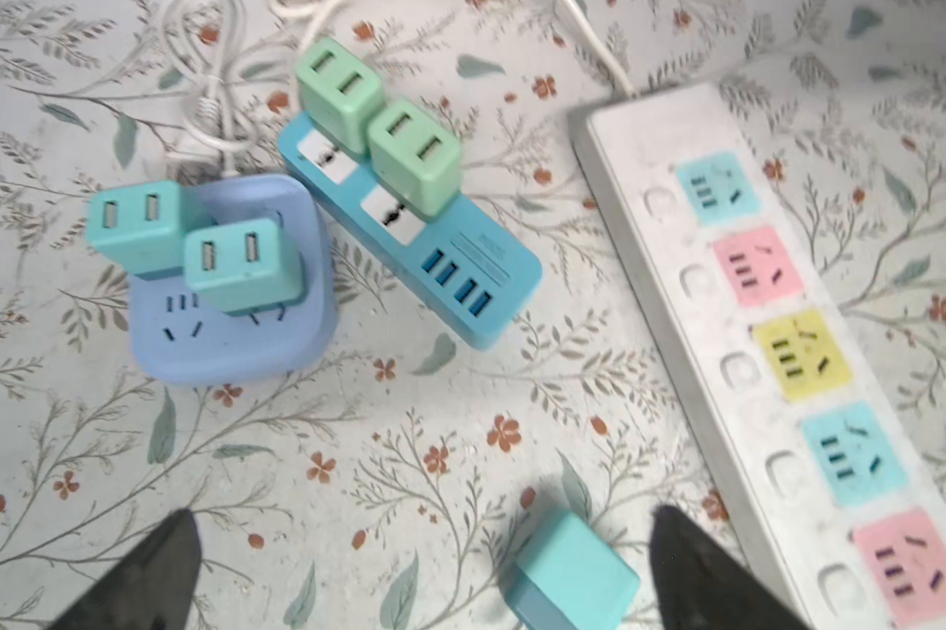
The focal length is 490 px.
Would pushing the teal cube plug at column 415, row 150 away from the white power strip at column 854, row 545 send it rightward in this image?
No.
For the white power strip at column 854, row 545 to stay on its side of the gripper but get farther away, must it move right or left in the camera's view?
Right.
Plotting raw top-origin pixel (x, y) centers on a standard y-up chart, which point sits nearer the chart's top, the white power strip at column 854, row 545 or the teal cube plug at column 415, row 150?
The white power strip.
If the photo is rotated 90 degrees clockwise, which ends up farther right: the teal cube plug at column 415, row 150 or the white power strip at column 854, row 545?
The teal cube plug.
